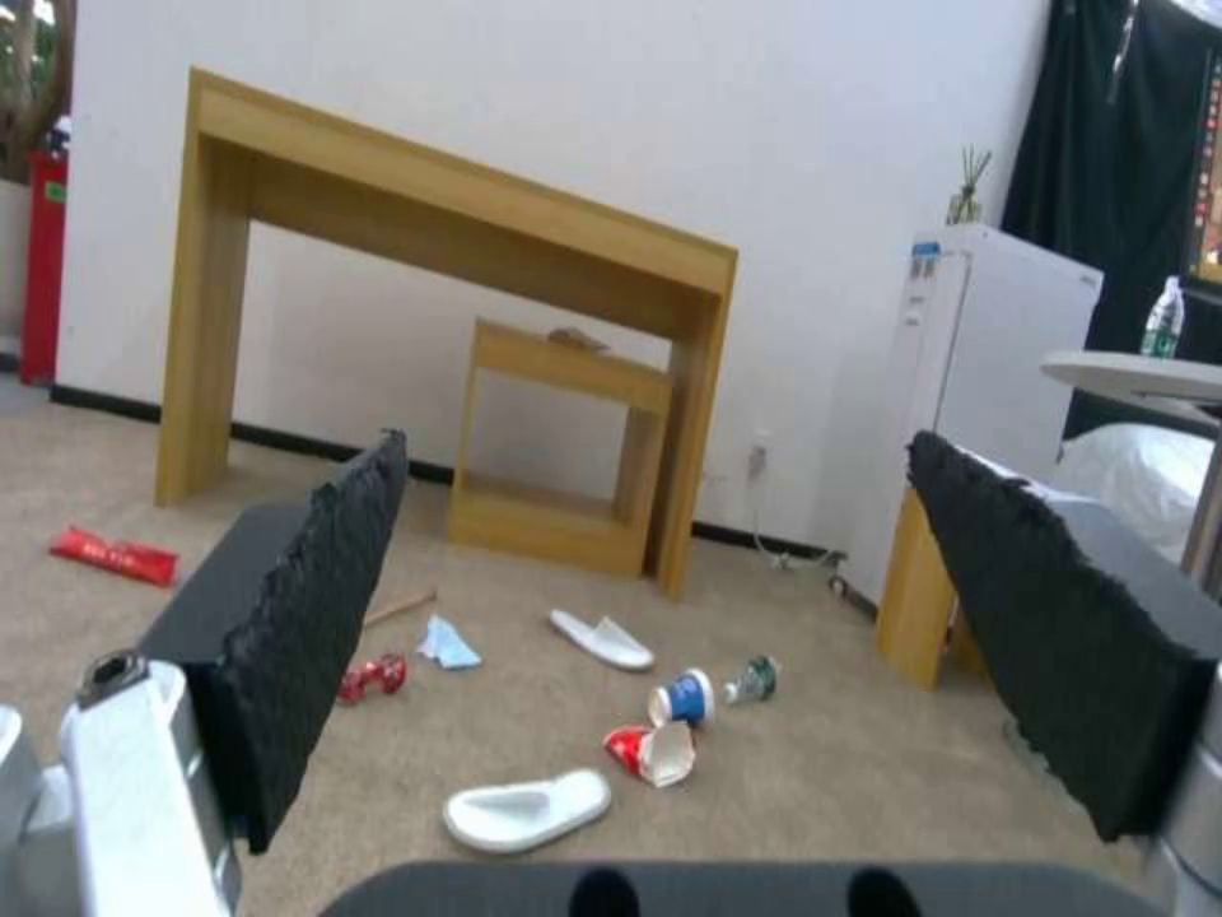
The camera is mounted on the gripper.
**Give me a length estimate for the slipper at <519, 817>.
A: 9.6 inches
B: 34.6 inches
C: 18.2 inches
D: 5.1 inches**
A: 9.6 inches

